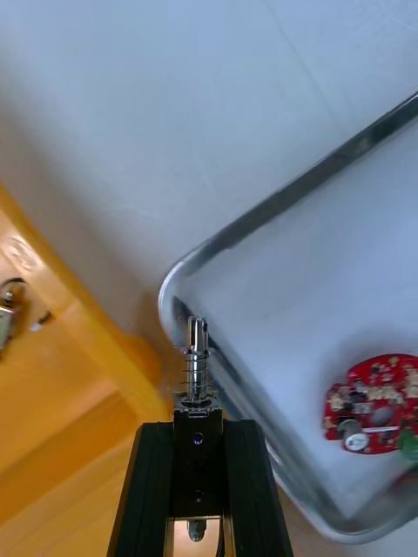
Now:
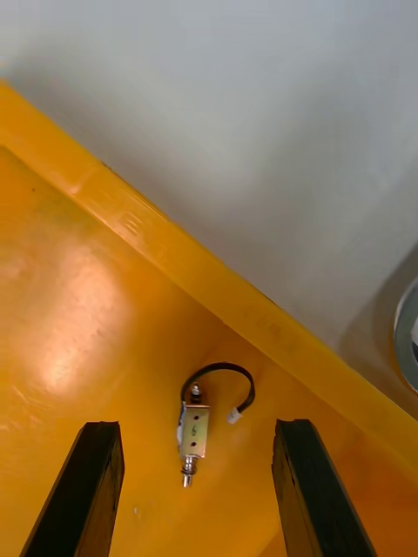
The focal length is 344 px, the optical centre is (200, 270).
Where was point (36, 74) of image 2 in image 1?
out of view
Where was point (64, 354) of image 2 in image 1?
out of view
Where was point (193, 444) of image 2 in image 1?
out of view
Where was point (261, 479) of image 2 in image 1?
[53, 383]
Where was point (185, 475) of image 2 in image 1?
out of view
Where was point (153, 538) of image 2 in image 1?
out of view
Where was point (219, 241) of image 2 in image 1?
[54, 184]
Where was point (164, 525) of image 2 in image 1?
out of view
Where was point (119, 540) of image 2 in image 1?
out of view
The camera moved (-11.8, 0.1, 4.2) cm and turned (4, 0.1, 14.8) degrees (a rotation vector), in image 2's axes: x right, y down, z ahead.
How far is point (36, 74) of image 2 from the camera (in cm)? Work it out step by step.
In image 1: out of view, so can't triangulate
Estimated depth ~ 17.3 cm
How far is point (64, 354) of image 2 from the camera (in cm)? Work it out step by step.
In image 1: out of view, so can't triangulate
Estimated depth ~ 18.5 cm
